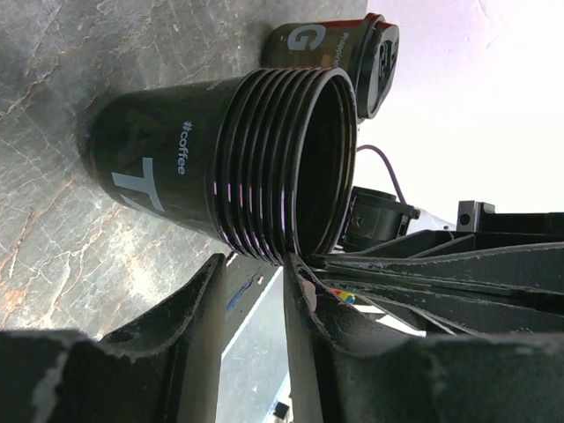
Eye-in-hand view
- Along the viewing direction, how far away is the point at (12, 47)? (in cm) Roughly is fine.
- Approximately 15 centimeters
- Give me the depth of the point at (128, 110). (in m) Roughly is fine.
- Approximately 0.18 meters
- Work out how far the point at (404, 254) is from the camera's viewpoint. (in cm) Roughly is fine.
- Approximately 19 centimeters
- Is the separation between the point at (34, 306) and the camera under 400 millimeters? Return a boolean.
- True
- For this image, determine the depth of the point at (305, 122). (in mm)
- Approximately 139 millimeters
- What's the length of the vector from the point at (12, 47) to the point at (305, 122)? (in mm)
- Approximately 127 millimeters
